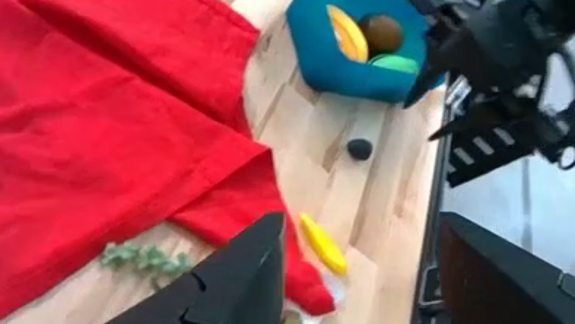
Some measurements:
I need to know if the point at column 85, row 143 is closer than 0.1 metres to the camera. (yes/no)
no
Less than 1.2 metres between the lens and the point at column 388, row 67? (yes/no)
yes
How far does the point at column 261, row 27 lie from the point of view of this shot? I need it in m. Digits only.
0.512
